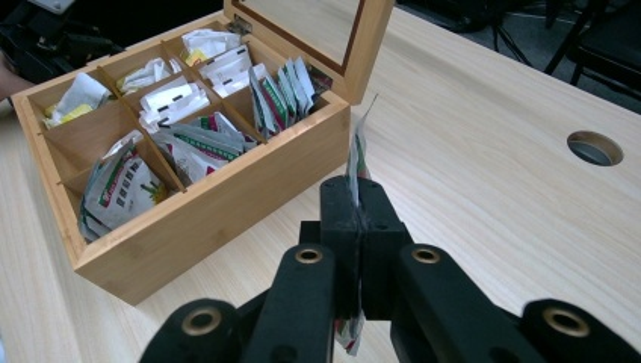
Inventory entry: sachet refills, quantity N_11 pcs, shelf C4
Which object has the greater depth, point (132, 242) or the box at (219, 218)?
The box at (219, 218)

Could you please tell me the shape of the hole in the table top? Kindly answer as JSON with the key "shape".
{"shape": "round"}

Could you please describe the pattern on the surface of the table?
Light wood grain

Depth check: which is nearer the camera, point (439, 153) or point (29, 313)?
Point (29, 313)

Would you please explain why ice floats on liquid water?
Ice floats because it is less dense than liquid water.

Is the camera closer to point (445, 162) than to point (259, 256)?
Nope

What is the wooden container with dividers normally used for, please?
Storing and sorting small items

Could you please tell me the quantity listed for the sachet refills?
N_11 pcs

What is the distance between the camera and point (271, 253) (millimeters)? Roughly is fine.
282 millimeters

